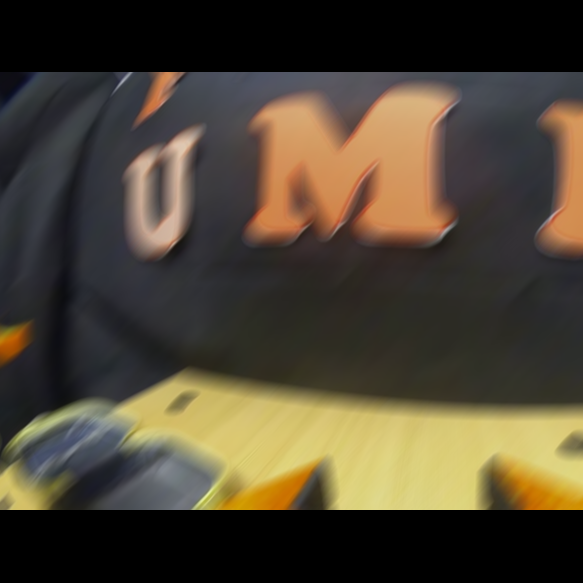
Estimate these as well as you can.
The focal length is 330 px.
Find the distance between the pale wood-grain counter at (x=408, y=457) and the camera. ~434mm
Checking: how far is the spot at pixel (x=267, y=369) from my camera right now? ~702mm
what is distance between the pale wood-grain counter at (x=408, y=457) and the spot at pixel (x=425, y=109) ~633mm
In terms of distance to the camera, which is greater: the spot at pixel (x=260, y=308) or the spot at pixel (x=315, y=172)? The spot at pixel (x=260, y=308)
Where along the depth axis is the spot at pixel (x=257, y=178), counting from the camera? ~577mm
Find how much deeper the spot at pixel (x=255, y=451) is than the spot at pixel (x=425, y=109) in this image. ~89mm
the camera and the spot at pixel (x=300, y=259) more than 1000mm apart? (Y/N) N
